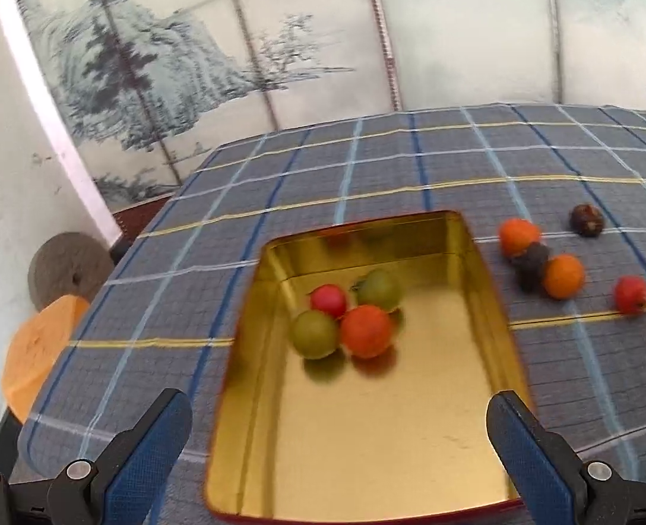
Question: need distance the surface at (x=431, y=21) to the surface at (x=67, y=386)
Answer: 43 in or so.

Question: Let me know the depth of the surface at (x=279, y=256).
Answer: The depth is 13 in.

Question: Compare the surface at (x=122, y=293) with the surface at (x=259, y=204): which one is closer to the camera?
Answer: Closer: the surface at (x=122, y=293)

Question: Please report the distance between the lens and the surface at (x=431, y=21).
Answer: That's 31 in.

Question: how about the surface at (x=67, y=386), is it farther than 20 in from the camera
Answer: no

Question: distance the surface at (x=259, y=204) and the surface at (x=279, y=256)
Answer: The distance is about 8 in.

